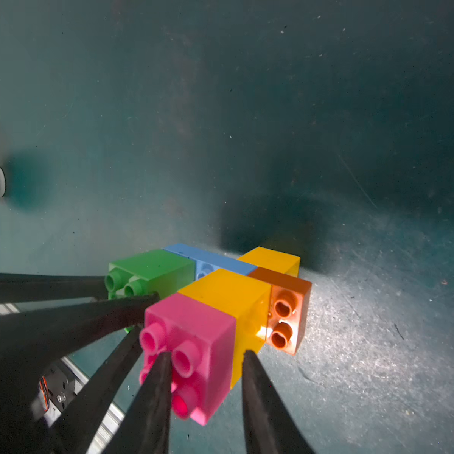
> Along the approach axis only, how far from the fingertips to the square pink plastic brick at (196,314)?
1.1 cm
